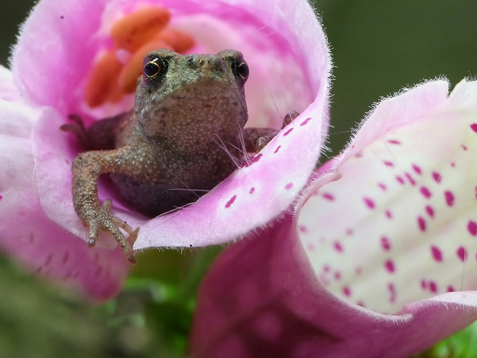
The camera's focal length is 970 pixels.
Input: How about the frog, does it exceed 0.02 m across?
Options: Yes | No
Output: No
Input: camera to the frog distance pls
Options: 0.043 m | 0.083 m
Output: 0.083 m
